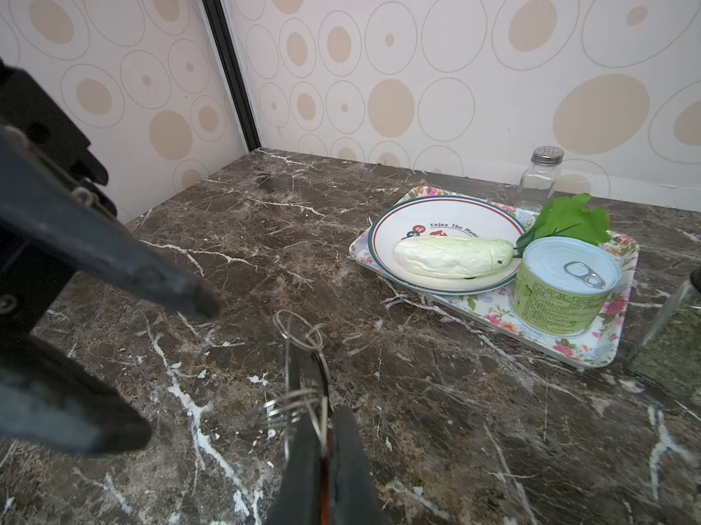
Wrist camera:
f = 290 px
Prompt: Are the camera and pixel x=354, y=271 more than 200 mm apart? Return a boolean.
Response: True

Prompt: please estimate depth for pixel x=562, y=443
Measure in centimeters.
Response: 24.7 cm, roughly.

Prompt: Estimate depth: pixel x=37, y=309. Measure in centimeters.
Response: That's 9.0 cm.

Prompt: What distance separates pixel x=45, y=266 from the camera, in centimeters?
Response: The camera is 8.9 cm from pixel x=45, y=266.

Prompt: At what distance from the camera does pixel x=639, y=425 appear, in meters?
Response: 0.253 m or so.

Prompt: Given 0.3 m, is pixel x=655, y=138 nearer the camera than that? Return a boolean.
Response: False

